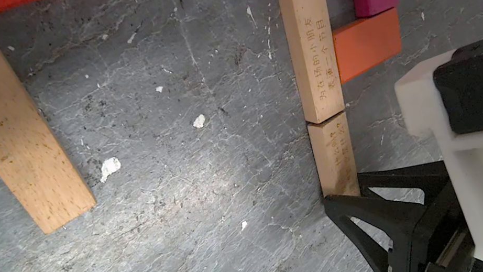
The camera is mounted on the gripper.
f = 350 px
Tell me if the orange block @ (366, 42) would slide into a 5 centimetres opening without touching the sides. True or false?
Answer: True.
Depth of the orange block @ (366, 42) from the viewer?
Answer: Looks like 0.234 metres.
